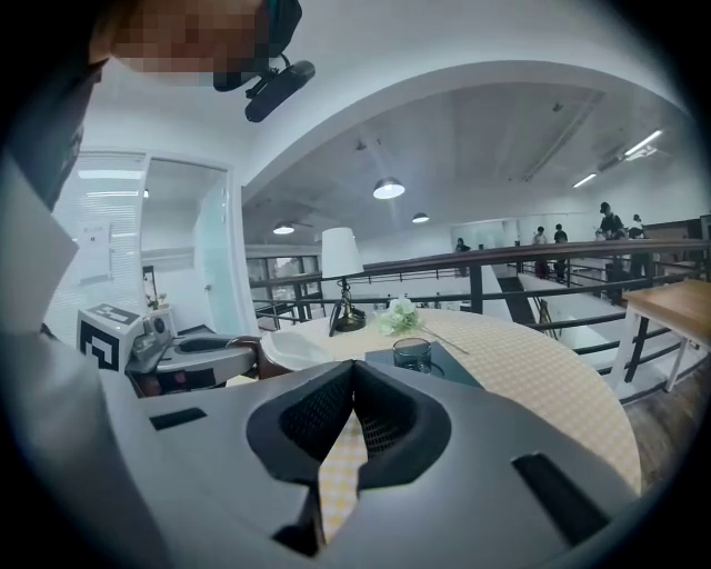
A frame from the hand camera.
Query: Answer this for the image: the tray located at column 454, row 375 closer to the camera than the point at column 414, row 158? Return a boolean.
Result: True
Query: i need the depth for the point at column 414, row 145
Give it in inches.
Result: That's 105.9 inches.
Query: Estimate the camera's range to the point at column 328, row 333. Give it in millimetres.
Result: It's roughly 620 millimetres from the lens.
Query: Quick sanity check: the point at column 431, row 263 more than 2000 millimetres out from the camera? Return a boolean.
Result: False
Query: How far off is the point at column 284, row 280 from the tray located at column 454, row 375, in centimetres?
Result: ~158.6 centimetres
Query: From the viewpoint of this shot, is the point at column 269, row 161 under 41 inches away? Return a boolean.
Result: False
